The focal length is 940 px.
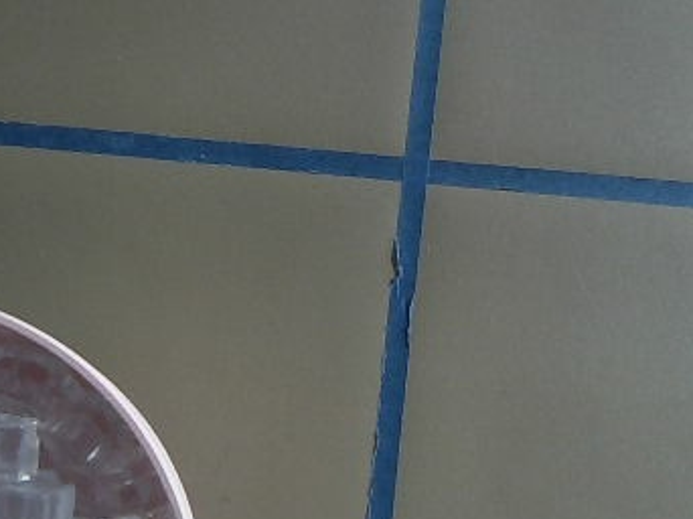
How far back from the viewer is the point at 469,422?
37.5 cm

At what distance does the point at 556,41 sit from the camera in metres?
0.386

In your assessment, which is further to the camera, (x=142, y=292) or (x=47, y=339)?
(x=142, y=292)

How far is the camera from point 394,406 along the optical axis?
37.7 centimetres

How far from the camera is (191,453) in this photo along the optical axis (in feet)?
1.243

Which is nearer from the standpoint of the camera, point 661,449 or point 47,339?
point 47,339

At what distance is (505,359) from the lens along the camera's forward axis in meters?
0.376

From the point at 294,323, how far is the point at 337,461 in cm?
5.8

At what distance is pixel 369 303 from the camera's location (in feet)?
1.250

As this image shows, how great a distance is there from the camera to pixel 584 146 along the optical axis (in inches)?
15.04

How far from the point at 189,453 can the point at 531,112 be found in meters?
0.197

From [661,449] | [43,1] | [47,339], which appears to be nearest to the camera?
[47,339]

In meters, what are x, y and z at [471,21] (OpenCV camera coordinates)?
(0.051, -0.098, 0.388)

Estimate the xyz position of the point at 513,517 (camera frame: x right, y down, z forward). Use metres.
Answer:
(0.067, 0.103, 0.371)

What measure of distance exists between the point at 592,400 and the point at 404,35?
0.167 meters

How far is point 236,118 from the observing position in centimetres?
39.0

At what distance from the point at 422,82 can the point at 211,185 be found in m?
0.097

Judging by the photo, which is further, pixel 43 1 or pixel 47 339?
pixel 43 1

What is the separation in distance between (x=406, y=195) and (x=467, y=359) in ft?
0.234

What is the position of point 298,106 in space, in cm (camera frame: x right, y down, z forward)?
(-2.0, -6.3, 38.9)

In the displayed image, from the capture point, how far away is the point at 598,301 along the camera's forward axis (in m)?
0.377

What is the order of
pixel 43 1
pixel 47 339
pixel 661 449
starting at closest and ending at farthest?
1. pixel 47 339
2. pixel 661 449
3. pixel 43 1

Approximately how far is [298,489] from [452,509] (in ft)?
0.205
